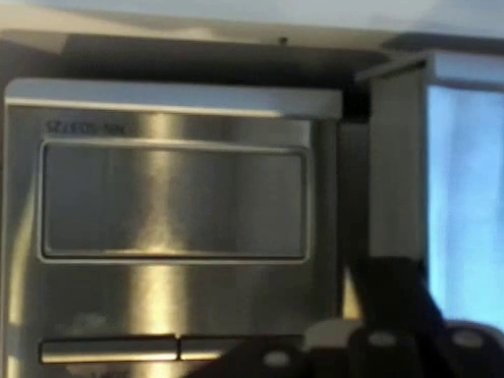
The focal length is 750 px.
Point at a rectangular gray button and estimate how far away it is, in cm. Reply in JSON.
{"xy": [109, 349], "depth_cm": 18.2}
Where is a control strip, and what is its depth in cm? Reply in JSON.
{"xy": [164, 298], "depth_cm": 18.5}
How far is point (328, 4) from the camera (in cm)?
18.8
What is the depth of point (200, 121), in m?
0.188
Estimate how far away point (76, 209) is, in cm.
18.2
